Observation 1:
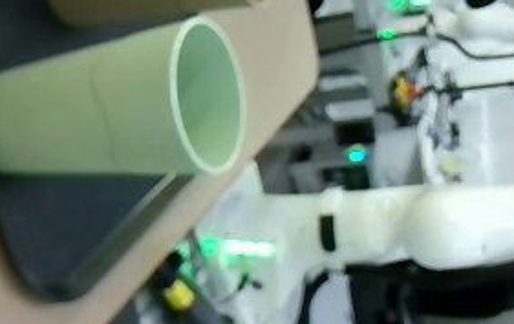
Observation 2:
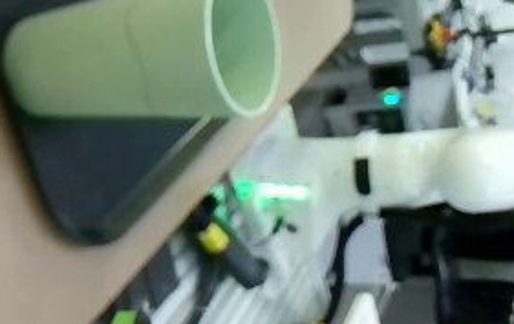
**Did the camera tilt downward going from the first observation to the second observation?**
yes

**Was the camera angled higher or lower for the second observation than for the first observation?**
lower

